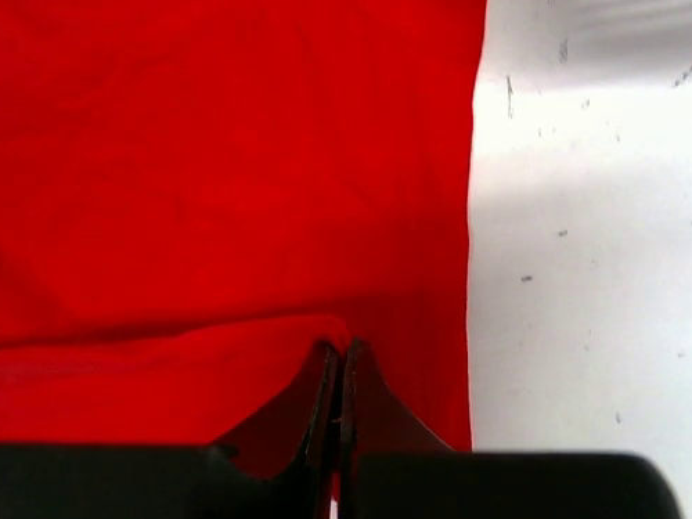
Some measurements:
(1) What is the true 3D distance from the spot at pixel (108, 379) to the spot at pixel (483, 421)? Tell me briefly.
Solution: I get 15.4 centimeters.
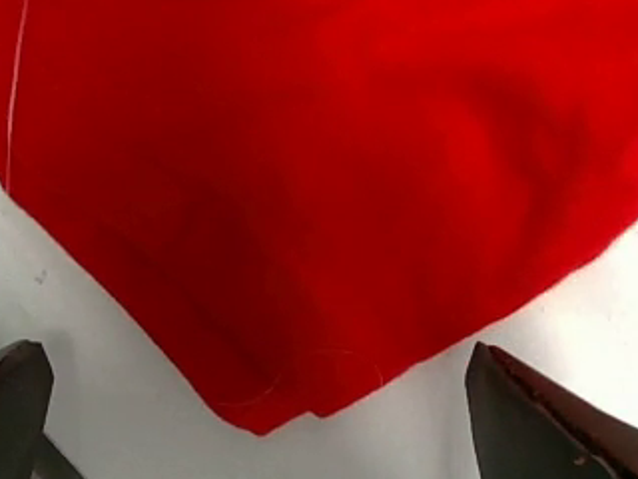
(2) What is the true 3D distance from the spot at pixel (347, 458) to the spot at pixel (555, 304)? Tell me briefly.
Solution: I get 5.6 centimeters.
